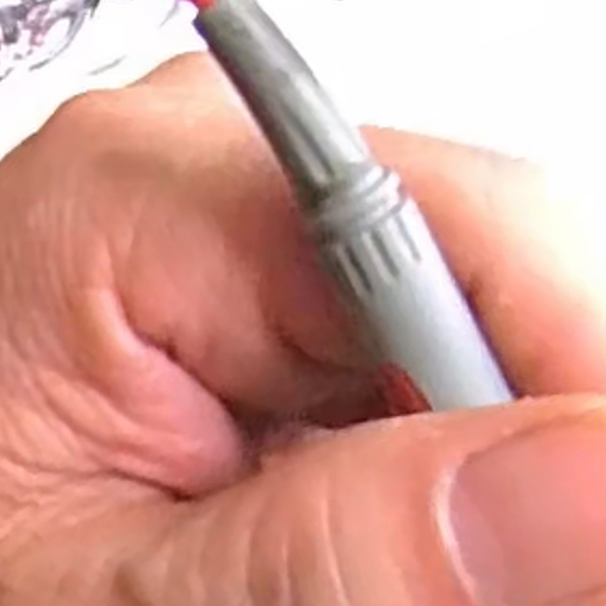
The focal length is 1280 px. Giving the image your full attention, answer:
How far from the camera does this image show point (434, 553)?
0.341 feet

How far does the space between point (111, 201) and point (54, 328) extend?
0.014 metres

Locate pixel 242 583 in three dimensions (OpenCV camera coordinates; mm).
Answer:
(-5, 24, 109)

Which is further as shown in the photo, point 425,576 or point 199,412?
point 199,412

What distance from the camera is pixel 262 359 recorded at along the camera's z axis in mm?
127

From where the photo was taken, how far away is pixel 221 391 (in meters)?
0.131

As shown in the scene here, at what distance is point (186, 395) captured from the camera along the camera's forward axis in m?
0.130

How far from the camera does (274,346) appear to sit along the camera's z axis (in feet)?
0.413

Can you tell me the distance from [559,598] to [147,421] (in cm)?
4.6

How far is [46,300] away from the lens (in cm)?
12.8

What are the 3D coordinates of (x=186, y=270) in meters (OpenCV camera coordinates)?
(-0.011, -0.003, 0.124)

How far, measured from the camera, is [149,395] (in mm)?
128

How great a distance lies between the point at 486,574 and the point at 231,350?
0.036m

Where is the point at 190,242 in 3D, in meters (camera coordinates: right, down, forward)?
(-0.011, -0.006, 0.124)

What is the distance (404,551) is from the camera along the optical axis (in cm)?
10.4

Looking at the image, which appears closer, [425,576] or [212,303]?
[425,576]

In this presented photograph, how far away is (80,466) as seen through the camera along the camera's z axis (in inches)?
5.18

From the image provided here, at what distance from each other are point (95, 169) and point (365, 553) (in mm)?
48

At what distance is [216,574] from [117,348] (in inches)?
1.06

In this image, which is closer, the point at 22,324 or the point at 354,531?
the point at 354,531

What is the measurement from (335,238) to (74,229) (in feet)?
0.096
